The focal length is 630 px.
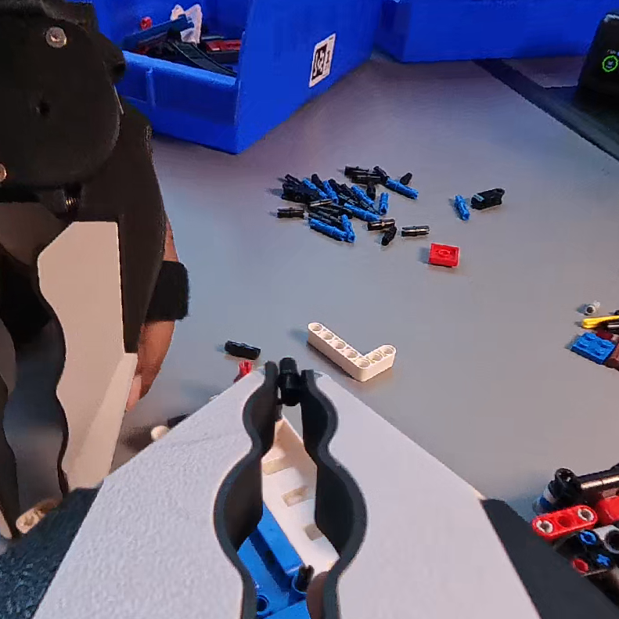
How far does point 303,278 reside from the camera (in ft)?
1.15

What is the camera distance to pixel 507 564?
7.8cm

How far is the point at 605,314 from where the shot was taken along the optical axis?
1.129ft

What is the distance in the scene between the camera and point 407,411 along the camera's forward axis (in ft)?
0.89

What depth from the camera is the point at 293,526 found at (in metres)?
0.21

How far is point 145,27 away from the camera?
624 millimetres

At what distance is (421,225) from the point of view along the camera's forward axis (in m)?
0.40

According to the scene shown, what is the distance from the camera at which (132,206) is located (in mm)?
204
